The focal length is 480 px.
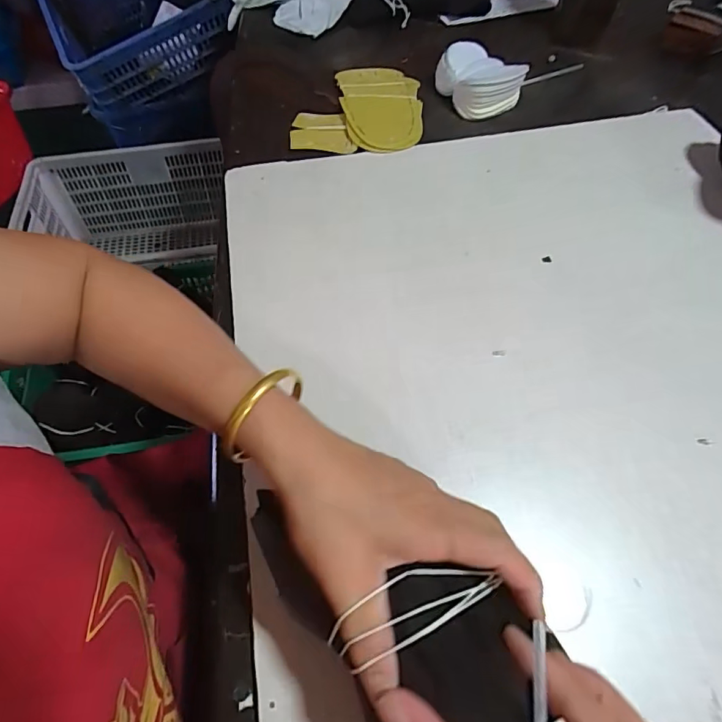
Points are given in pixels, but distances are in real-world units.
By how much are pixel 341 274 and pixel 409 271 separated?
0.068 m

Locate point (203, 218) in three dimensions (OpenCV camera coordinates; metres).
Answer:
(-0.523, -0.471, 1.478)

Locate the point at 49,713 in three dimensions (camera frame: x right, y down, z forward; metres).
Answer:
(-0.111, 0.123, 0.170)

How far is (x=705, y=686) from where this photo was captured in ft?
1.055

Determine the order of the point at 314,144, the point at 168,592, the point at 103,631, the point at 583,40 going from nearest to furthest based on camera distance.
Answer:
1. the point at 103,631
2. the point at 168,592
3. the point at 314,144
4. the point at 583,40

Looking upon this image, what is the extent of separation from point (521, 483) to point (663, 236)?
0.307m

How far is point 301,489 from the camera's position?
0.804 feet

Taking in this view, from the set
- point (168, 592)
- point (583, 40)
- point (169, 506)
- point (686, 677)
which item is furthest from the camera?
point (583, 40)

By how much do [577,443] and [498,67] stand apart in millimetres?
492

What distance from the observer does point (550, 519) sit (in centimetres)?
36.3

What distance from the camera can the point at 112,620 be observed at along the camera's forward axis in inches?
8.19

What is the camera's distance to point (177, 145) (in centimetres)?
125.1

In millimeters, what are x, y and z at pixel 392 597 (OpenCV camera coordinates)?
(13, 109, 238)

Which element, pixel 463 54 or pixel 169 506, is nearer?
pixel 169 506

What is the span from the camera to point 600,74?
2.151 feet

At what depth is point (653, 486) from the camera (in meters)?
0.378

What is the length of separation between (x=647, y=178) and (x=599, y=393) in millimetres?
283

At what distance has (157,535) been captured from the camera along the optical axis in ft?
1.344

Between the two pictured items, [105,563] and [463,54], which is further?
[463,54]

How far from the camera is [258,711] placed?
295 millimetres

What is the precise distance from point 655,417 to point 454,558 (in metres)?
0.244

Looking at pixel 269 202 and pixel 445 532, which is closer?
pixel 445 532

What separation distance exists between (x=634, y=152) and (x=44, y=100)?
218.1 cm
